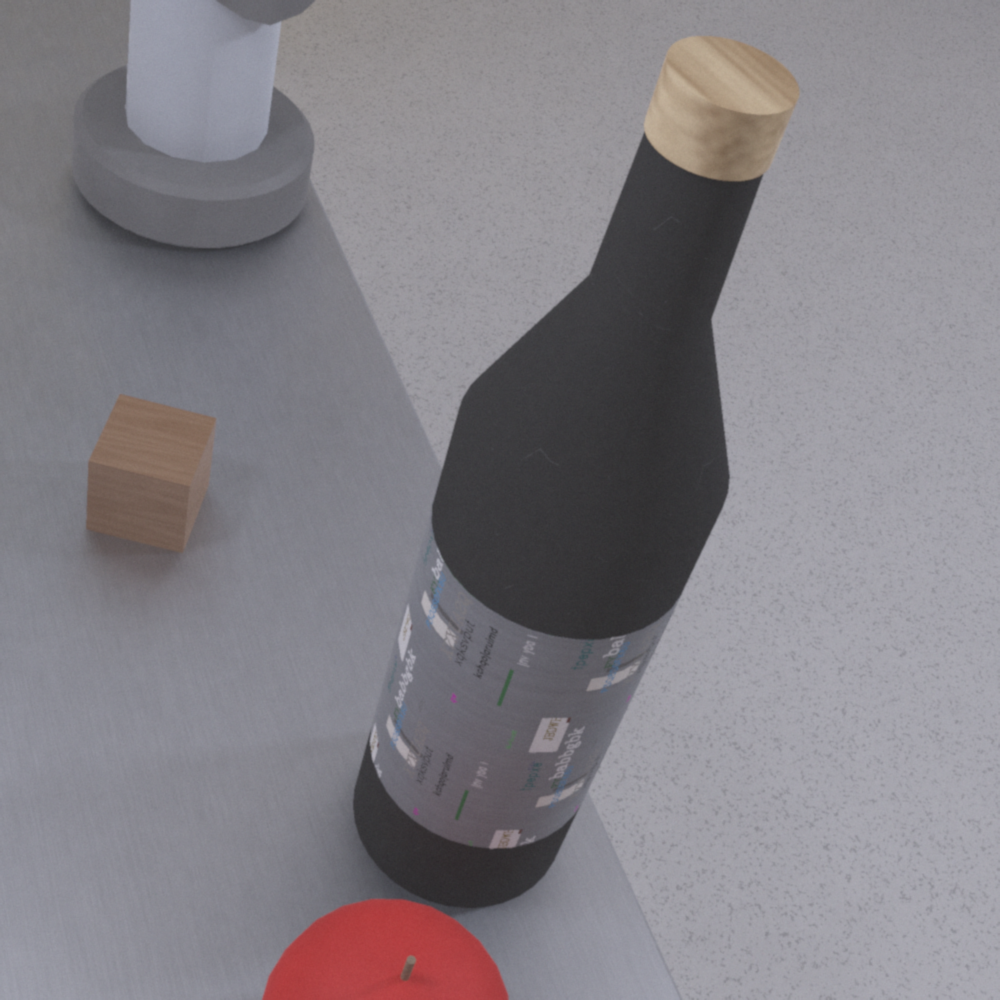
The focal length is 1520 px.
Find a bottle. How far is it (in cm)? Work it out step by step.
Pixel: (571, 510)
Edge pixels: (452, 434), (721, 509)
Size in the image = sqrt((721 - 452)^2 + (509 - 434)^2) = 279 px
True size ≈ 7.3 cm
Distance from the camera = focal length * true size / size in the image = 1520 * 7.3 / 279 = 39.8 cm
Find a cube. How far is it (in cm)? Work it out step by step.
Pixel: (149, 473)
Edge pixels: (131, 539), (165, 405)
Size in the image = sqrt((165 - 131)^2 + (539 - 405)^2) = 138 px
True size ≈ 5.3 cm
Distance from the camera = focal length * true size / size in the image = 1520 * 5.3 / 138 = 58.4 cm
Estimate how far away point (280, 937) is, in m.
0.49
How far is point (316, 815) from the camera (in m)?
0.53
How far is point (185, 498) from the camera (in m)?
0.57
